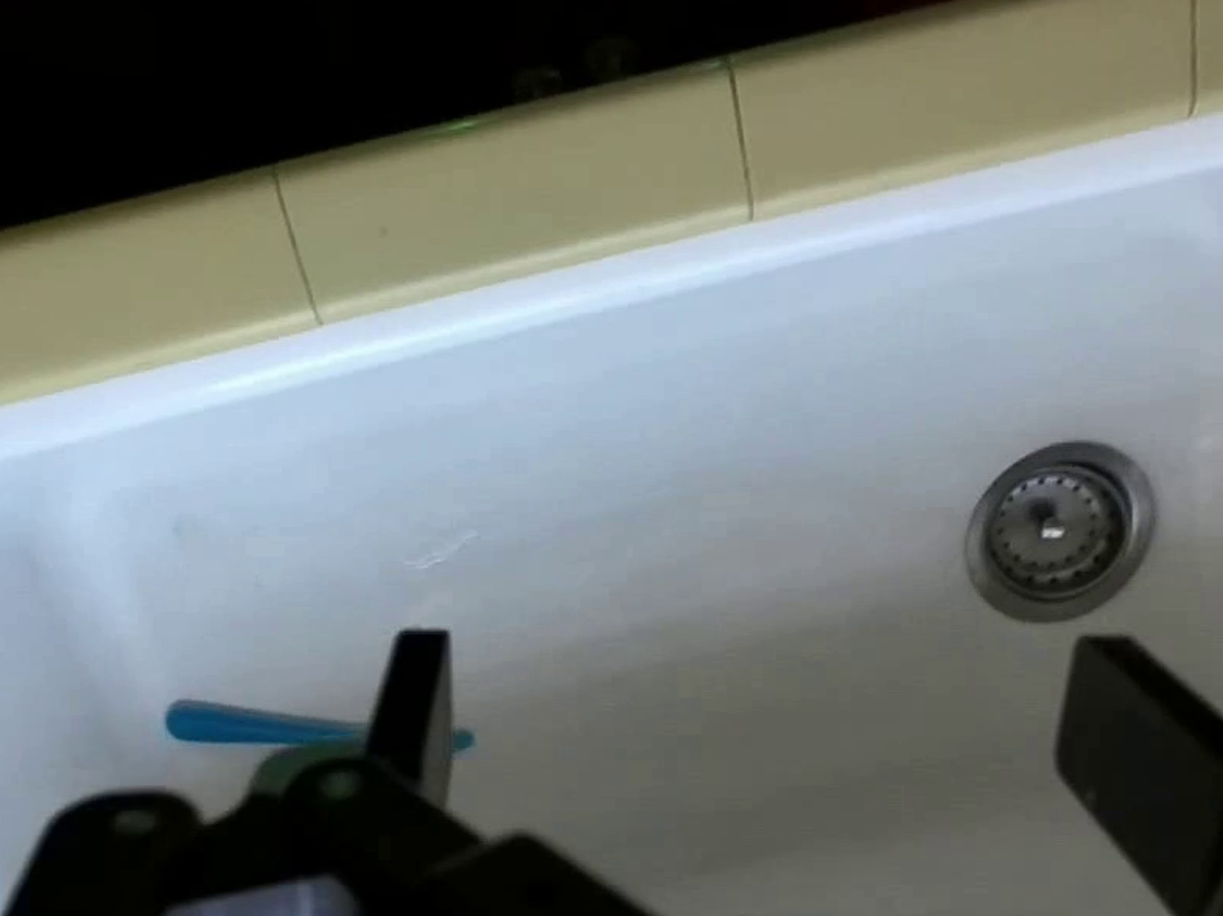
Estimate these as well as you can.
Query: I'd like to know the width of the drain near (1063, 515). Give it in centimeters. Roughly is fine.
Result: Around 11 centimetres.
